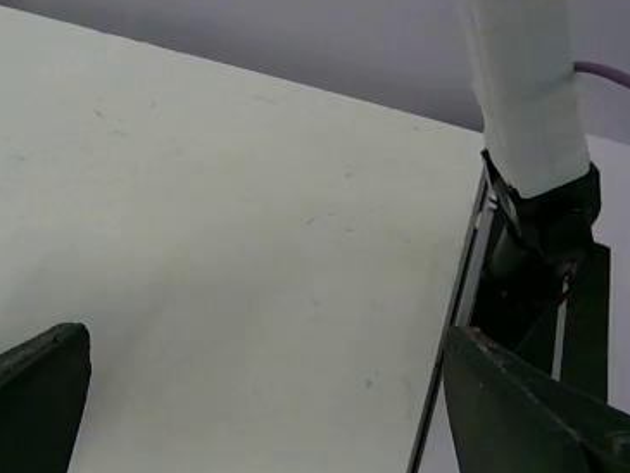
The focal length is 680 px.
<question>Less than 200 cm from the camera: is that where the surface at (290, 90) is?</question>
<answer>yes</answer>
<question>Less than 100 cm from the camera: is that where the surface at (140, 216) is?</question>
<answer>yes</answer>
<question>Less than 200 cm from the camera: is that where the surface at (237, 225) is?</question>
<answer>yes</answer>
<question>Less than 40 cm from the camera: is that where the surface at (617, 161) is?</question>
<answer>no</answer>
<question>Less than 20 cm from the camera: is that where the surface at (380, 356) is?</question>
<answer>no</answer>
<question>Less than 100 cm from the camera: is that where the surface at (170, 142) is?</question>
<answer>yes</answer>
